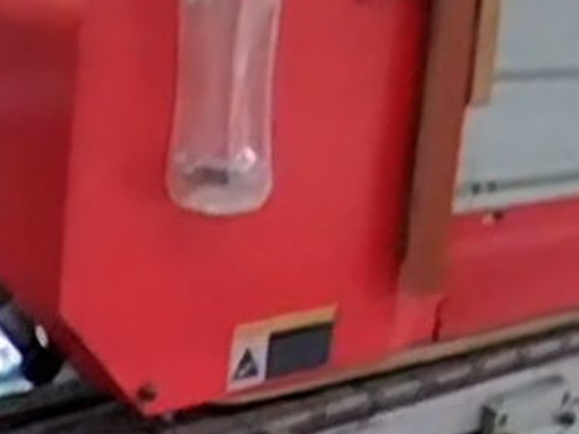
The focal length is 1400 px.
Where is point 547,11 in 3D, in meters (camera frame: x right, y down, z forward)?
(0.251, -0.200, 1.353)

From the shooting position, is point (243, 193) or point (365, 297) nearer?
point (243, 193)

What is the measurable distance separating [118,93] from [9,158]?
3.40 inches

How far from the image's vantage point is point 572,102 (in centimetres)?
142.6

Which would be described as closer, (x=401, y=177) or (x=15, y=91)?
(x=15, y=91)

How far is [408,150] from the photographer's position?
3.284 feet

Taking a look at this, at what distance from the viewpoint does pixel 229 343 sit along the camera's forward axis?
94.4 cm

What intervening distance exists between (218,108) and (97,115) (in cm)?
7.2

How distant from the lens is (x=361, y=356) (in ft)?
3.38

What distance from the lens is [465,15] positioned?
95.0 centimetres

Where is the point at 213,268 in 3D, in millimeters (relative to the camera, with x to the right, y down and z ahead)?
(-49, 33, 908)

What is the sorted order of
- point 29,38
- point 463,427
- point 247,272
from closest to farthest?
1. point 29,38
2. point 247,272
3. point 463,427

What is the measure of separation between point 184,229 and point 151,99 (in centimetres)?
8.6

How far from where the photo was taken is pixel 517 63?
1448 millimetres

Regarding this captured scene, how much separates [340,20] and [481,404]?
1.238 ft

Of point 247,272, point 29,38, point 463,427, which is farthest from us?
point 463,427

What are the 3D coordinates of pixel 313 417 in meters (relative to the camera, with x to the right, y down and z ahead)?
(0.017, 0.143, 1.006)

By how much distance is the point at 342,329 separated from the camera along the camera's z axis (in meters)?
1.01

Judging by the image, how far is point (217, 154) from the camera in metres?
0.84

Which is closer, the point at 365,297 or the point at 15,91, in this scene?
the point at 15,91

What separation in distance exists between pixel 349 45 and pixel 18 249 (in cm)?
25.3

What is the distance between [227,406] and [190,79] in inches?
9.45

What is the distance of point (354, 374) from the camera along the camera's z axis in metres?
1.03
